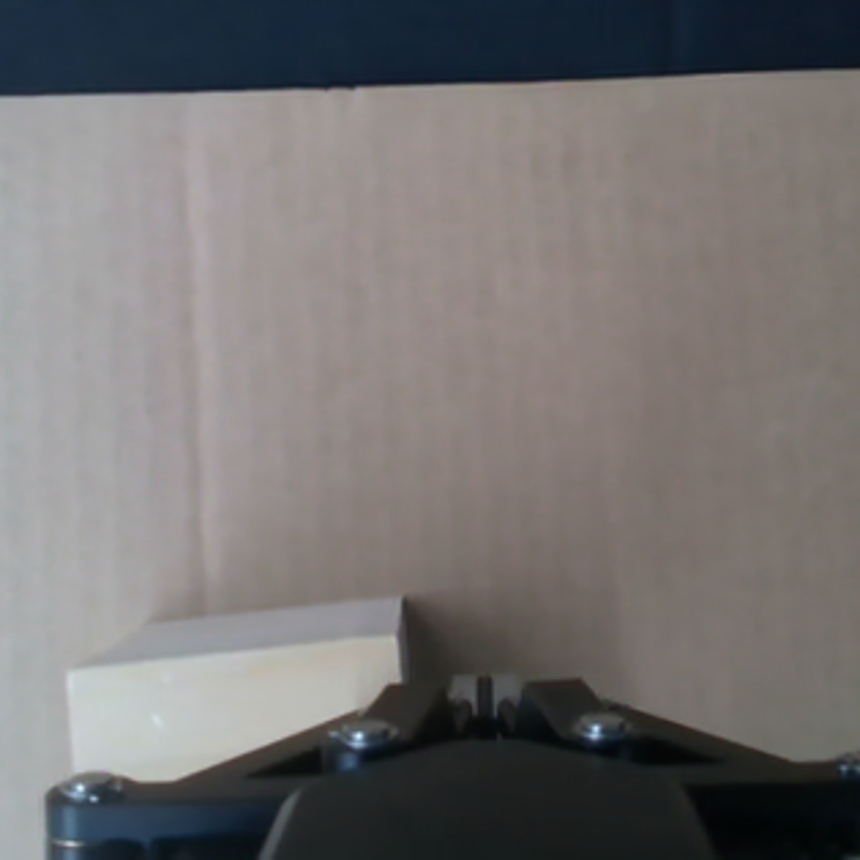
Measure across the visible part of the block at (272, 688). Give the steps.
Actual size ≈ 6.1 cm
Edge pixels: (69, 711), (405, 674)
Size in the image = sqrt((405 - 69)^2 + (711 - 674)^2) = 338 px
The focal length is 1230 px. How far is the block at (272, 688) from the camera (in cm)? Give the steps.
Depth = focal length * actual size / size in the image = 1230 * 6.1 / 338 = 22.2 cm
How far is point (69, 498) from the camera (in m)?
0.28
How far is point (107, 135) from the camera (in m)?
0.29
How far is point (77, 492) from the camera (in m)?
0.29
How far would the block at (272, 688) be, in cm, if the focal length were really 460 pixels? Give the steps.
Depth = focal length * actual size / size in the image = 460 * 6.1 / 338 = 8.3 cm
